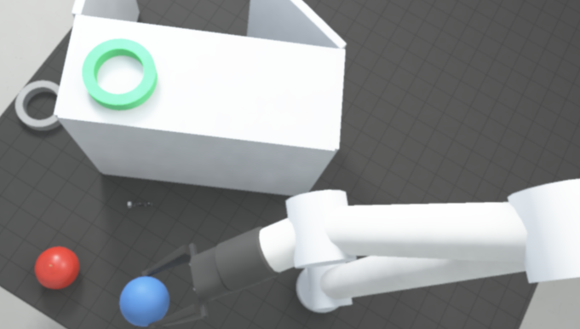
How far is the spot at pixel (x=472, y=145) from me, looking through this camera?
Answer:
Close to 1.246m.
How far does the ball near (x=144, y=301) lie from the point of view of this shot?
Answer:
The depth is 0.696m.
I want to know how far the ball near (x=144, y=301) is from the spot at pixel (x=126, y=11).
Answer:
Straight line: 0.679m.
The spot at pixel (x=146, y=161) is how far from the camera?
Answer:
Close to 0.998m.
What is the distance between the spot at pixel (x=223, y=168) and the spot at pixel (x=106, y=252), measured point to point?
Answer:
Straight line: 0.315m.
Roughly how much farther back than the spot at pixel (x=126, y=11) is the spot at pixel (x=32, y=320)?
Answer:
That's about 0.488m.
